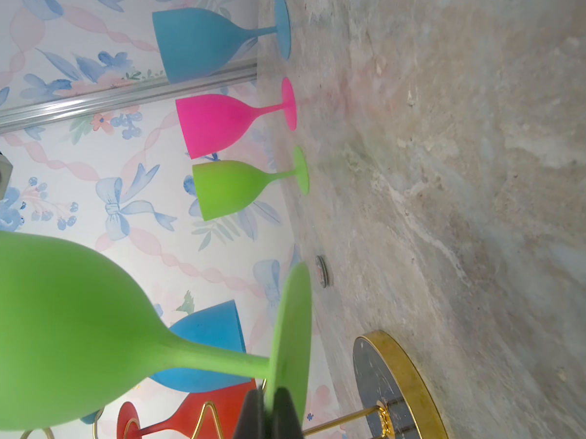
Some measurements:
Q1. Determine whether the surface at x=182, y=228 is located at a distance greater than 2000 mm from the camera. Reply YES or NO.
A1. NO

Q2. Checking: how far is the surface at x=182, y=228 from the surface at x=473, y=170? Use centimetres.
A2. 65

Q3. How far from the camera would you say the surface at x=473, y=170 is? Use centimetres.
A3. 18

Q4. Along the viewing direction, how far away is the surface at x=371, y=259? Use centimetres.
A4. 33

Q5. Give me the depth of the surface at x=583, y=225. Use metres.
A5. 0.13

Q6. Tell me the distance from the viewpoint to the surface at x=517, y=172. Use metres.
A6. 0.15

